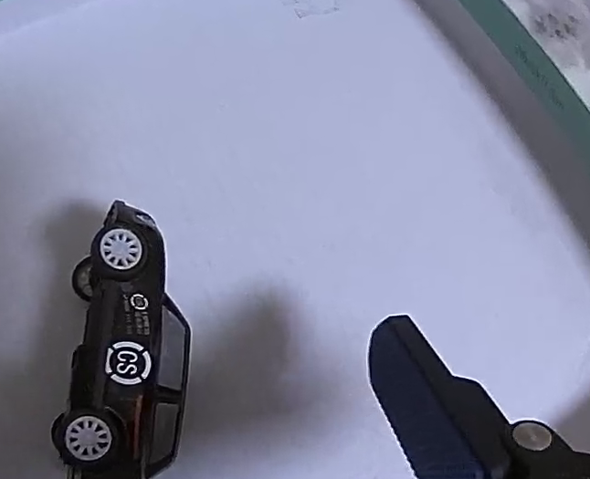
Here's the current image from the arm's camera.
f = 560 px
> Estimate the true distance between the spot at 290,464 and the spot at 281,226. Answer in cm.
6.9
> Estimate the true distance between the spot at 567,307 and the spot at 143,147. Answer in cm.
14.8
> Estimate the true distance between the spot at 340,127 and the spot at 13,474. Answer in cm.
14.6
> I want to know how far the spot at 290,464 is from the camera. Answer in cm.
14.4
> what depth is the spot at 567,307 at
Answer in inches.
6.7
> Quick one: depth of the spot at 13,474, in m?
0.132
